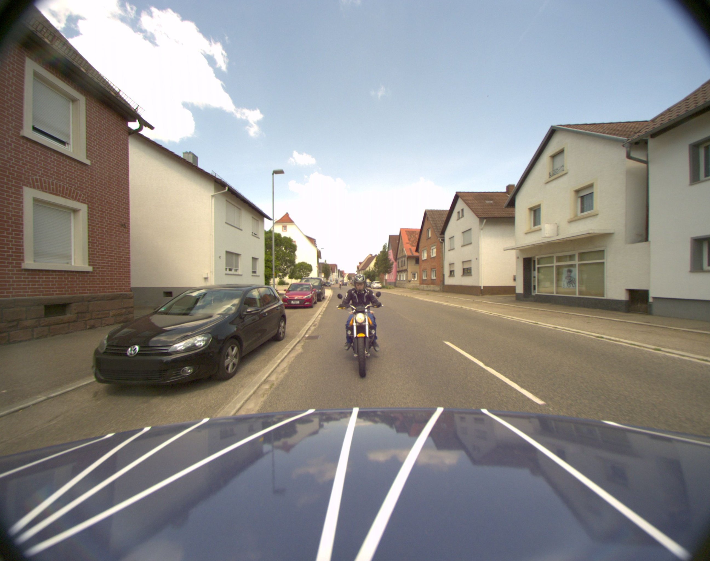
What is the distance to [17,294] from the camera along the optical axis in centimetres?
551

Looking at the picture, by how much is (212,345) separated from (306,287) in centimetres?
1196

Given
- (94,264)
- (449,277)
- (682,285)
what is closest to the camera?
(94,264)

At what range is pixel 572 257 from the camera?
11450 millimetres

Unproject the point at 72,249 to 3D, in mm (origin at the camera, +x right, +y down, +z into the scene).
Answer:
(-7683, -902, 6746)

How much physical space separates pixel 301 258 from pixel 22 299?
44.9 meters

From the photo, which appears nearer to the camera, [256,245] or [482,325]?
[482,325]

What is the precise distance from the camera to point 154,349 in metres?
3.31

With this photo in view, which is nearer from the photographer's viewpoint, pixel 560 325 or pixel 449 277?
pixel 560 325

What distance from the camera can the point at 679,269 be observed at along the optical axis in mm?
7715

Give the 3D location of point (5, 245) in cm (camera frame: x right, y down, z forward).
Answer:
(-750, -81, 533)

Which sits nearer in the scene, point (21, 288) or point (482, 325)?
point (21, 288)

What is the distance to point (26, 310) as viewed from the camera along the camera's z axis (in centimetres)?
562

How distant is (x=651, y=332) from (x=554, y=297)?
5751mm

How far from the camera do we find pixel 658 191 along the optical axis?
8.26m

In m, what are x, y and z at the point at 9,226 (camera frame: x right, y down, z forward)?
(-7.47, -1.21, 5.37)

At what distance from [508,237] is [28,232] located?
24.4 metres

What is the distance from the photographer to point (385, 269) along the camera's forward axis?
159ft

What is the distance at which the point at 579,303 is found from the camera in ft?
36.4

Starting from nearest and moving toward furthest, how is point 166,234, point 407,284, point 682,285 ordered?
point 682,285
point 166,234
point 407,284

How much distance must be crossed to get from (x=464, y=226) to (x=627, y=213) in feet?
44.7

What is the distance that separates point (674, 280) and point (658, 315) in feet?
4.07

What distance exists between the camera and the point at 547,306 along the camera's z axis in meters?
12.8
